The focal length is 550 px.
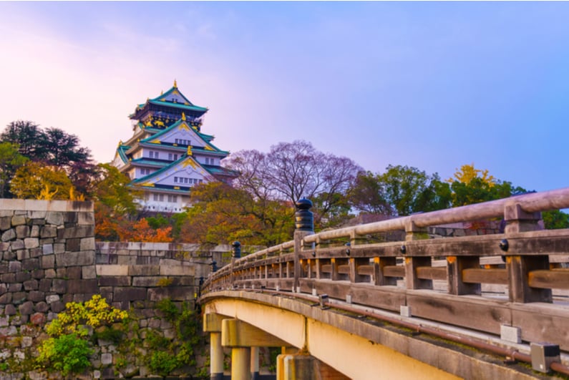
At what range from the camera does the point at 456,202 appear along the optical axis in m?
28.6

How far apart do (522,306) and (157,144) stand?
60.0 metres

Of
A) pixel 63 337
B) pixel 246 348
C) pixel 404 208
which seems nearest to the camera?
pixel 246 348

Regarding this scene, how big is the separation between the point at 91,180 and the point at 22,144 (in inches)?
270

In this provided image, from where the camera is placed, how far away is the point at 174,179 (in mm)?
56562

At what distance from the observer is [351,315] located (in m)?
5.55

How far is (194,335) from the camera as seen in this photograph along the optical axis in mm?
22875

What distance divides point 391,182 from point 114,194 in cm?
1891

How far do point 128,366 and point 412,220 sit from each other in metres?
20.0

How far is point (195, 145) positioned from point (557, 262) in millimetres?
60383

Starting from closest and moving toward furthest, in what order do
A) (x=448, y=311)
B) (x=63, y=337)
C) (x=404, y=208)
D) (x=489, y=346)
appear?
(x=489, y=346), (x=448, y=311), (x=63, y=337), (x=404, y=208)

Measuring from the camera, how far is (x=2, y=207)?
21688 mm

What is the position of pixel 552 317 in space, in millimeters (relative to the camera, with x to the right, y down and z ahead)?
(1464, 695, 2975)

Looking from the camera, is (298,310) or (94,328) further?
(94,328)

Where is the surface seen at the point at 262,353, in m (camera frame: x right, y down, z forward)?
(-0.96, 7.09, 23.69)

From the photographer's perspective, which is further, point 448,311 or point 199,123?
point 199,123

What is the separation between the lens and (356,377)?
225 inches

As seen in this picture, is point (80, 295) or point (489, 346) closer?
point (489, 346)

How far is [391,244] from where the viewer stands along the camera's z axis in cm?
486

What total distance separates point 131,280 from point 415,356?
2057 centimetres

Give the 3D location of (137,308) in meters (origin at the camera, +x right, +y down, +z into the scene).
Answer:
(-6.14, 4.97, 22.81)

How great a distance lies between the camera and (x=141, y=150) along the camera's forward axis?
61.7 m

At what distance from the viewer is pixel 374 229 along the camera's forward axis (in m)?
5.25
